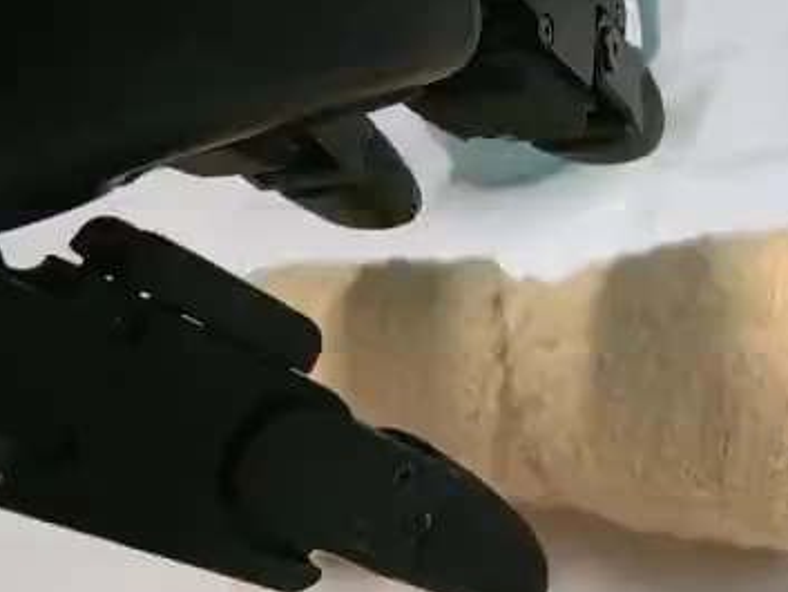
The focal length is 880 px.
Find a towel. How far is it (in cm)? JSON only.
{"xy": [733, 392], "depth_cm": 15.7}
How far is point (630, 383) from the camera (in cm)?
16.7
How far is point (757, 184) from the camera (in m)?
0.300
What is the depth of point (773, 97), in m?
0.342
